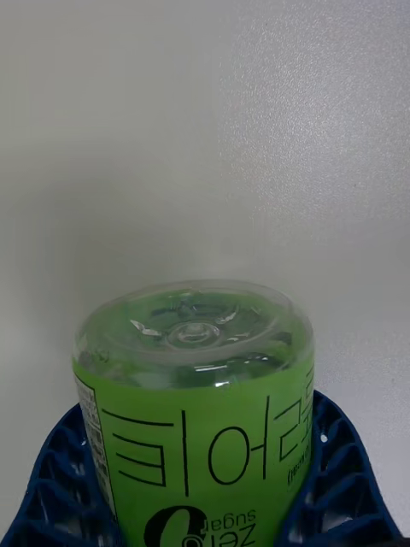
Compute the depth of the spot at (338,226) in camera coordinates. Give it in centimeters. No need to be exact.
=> Roughly 11 cm
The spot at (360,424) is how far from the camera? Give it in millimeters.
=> Roughly 133 mm
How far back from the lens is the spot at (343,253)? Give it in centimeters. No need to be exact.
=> Roughly 11 cm
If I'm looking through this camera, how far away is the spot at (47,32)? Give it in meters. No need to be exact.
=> Roughly 0.11 m
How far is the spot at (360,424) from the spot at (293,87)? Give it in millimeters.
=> Roughly 126 mm
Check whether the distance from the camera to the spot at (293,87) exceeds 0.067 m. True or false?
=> True
